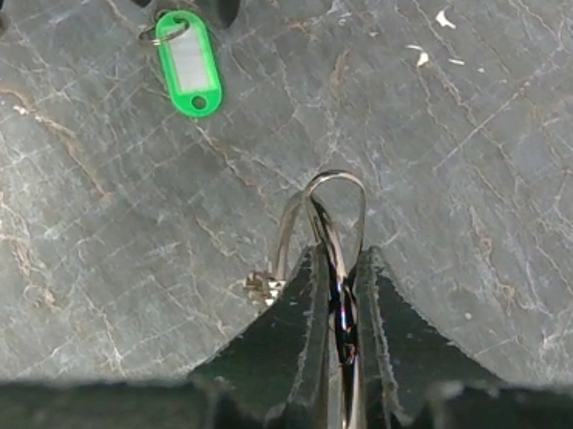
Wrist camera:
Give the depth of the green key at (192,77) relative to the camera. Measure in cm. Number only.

29.0

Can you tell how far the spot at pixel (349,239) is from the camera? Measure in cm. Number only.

28.9

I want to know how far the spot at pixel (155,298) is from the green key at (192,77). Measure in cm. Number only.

9.4

